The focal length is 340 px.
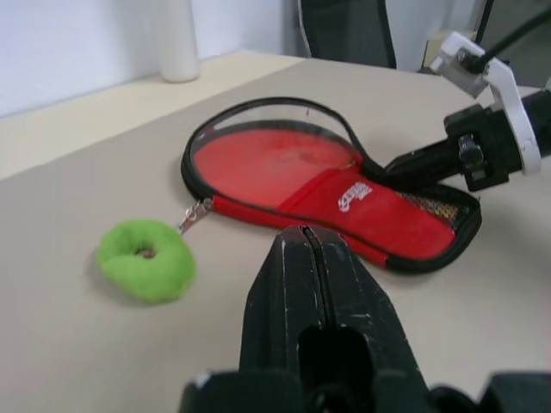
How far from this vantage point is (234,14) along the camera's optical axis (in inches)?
31.79

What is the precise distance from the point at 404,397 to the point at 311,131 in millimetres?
356

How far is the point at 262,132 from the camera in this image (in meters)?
0.387

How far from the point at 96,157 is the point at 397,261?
32.5 centimetres

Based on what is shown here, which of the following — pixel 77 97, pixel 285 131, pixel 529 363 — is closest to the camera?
pixel 529 363

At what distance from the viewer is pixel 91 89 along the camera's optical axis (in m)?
0.566

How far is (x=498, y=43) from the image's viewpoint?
0.210 meters

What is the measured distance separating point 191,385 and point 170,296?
0.553ft

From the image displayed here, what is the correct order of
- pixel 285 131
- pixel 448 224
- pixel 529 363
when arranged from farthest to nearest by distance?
pixel 285 131
pixel 448 224
pixel 529 363

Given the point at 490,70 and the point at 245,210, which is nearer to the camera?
the point at 490,70

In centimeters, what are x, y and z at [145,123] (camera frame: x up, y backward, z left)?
(11.4, -45.5, 17.4)

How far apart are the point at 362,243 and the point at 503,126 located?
11.9 centimetres

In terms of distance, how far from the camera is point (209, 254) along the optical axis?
0.801 ft

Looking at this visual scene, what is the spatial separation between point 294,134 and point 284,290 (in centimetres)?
33.3

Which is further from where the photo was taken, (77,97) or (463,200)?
(77,97)

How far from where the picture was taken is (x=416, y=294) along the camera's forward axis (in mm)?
215

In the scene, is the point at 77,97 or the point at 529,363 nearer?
the point at 529,363

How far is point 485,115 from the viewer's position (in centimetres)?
22.6

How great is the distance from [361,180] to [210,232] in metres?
0.130

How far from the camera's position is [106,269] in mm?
217

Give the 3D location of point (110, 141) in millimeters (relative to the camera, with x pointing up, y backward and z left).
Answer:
(81, -408, 197)

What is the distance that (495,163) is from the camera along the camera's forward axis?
0.233 meters

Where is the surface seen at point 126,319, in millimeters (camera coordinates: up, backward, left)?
(-66, -199, 87)
